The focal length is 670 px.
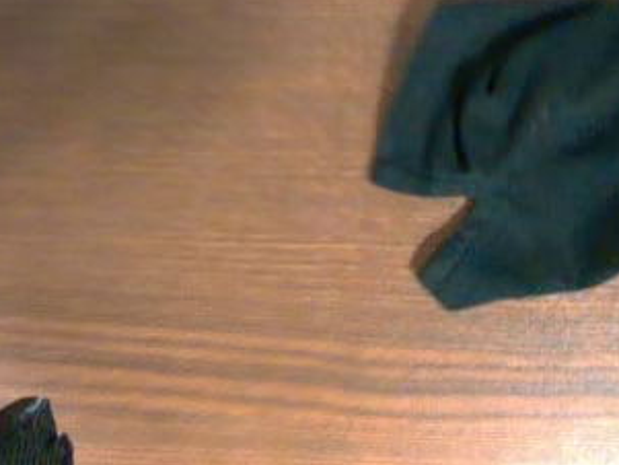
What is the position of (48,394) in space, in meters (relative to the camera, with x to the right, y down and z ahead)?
(-0.108, 0.067, 0.295)

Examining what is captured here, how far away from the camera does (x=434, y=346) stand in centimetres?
27.1

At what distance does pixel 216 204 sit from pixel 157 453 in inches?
4.14

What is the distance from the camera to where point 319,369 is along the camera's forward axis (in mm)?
278

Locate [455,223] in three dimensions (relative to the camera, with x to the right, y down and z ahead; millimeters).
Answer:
(61, -4, 273)

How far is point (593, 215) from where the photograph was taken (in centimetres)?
25.8

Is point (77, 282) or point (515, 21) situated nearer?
point (515, 21)

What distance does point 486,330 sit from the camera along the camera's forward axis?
269mm

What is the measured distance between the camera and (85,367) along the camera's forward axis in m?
0.29

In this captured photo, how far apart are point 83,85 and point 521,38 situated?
192mm

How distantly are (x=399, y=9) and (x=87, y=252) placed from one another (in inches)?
6.72

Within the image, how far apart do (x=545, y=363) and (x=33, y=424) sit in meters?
0.22

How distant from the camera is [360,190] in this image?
280 millimetres

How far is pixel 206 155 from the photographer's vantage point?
11.47 inches

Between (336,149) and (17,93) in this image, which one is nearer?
(336,149)

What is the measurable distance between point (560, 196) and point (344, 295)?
0.318 ft

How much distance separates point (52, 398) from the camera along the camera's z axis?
11.59 inches

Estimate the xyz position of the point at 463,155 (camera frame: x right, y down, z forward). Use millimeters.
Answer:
(64, -32, 270)

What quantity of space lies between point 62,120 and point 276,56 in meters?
0.10

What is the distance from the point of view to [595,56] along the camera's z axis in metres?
0.26

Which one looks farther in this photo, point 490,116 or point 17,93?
point 17,93
